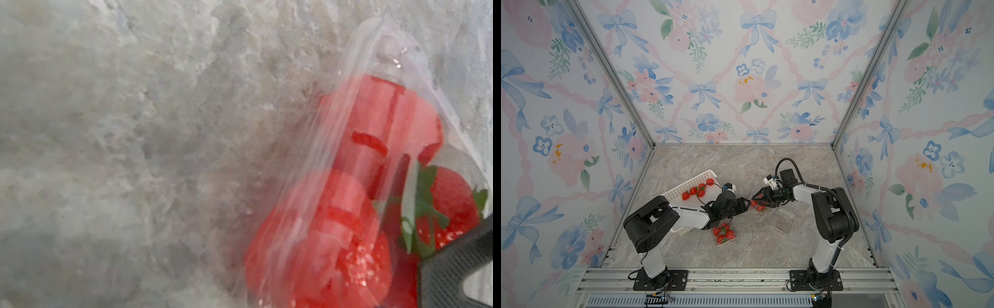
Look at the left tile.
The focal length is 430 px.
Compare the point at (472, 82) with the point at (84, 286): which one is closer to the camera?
point at (84, 286)
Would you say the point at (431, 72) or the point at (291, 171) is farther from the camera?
point at (431, 72)
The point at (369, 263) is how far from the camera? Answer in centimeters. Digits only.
12.5
